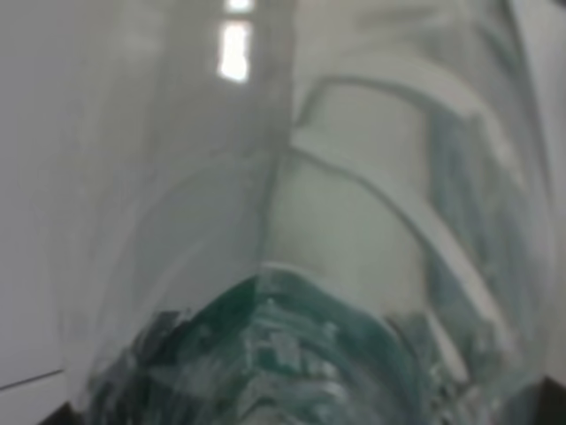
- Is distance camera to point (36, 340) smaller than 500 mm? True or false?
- true
